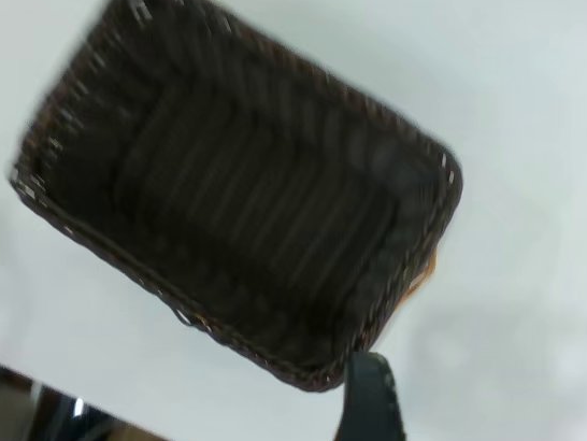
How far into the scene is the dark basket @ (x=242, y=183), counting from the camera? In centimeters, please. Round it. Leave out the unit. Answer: 59
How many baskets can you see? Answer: Just one.
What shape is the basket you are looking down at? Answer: It is a rectangle with rounded corners.
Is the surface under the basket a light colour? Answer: Yes, it's whitish.
